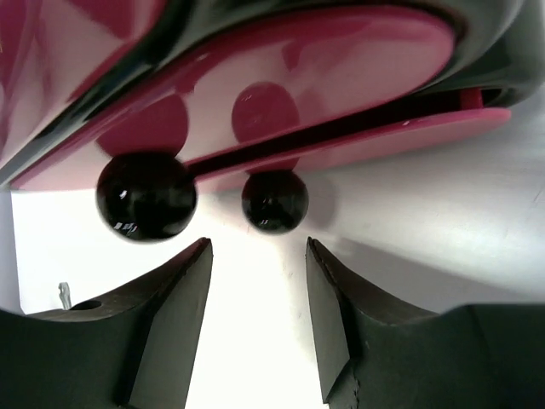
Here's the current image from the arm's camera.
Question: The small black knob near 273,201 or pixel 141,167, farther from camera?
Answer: small black knob near 273,201

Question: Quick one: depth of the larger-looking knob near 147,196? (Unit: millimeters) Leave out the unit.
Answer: 103

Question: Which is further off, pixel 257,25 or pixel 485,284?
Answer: pixel 485,284

